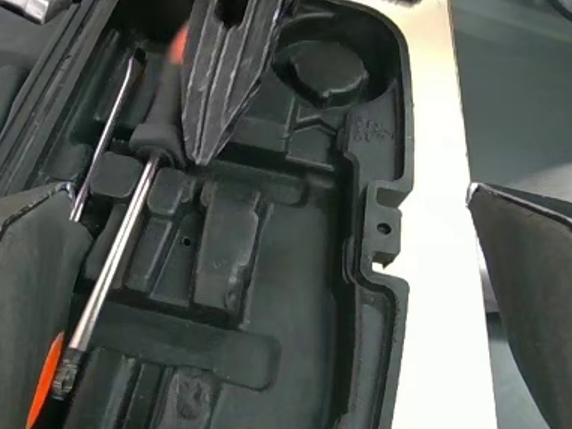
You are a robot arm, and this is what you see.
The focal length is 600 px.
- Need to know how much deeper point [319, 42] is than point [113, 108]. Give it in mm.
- Around 39 millimetres.
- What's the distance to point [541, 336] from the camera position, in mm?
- Around 87 millimetres.
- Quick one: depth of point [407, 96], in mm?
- Around 249 millimetres.
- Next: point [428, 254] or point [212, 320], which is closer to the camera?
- Point [212, 320].
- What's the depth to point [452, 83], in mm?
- Around 296 millimetres.
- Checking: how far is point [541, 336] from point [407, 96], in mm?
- Around 176 millimetres.
